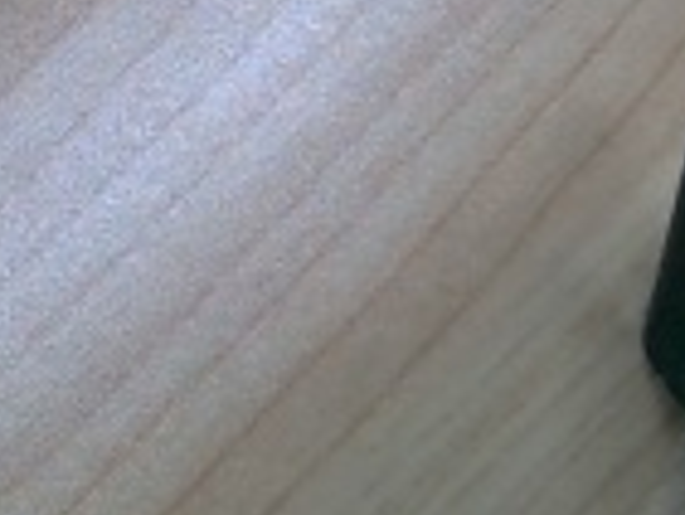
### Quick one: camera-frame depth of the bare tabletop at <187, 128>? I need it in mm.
About 105 mm

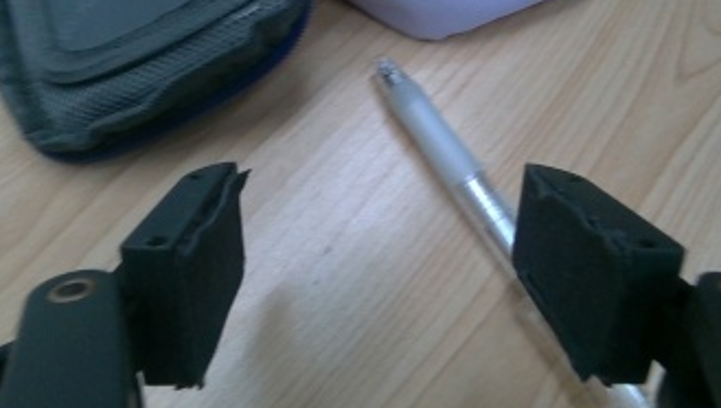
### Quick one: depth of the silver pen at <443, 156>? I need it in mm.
About 143 mm

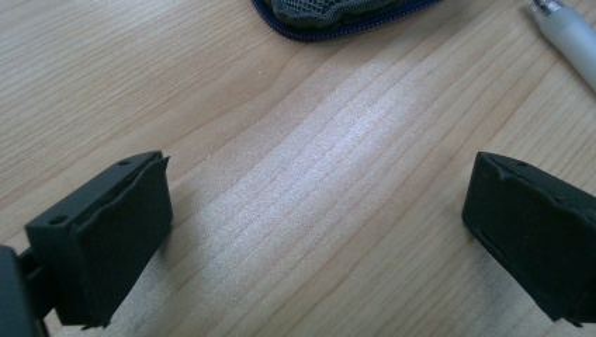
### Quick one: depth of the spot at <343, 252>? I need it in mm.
About 94 mm

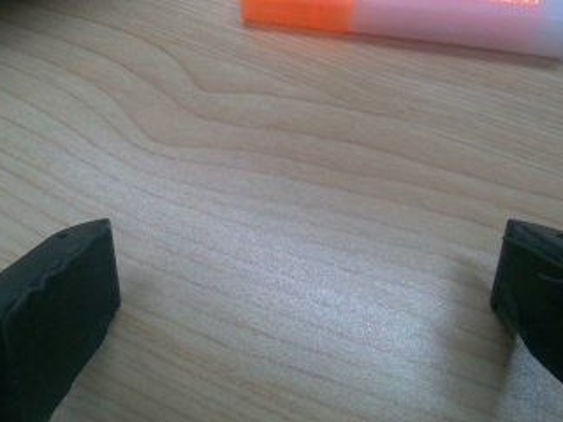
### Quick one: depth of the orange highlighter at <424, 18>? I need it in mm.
About 131 mm

